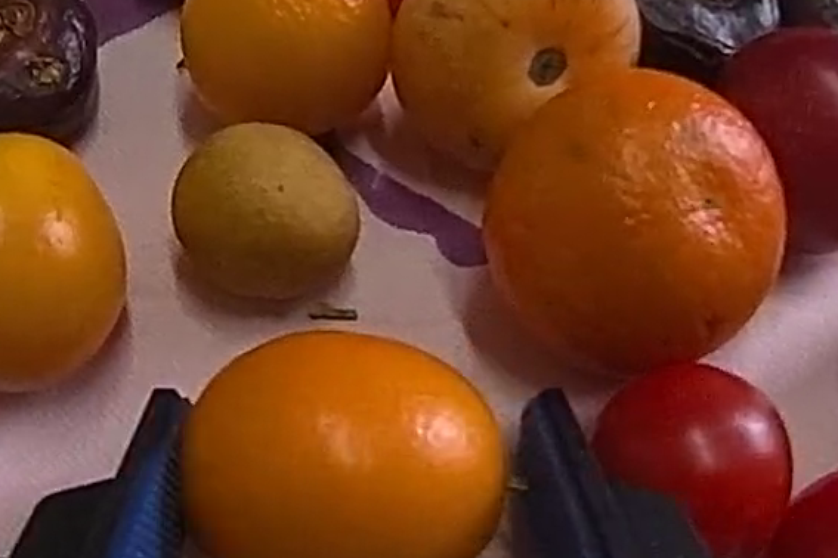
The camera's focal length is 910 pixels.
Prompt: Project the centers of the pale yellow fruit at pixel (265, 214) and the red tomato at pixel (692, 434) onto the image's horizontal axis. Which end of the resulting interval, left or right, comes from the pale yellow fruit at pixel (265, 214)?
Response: Left

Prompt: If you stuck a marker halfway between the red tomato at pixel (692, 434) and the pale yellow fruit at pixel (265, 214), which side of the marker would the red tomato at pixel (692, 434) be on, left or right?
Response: Right

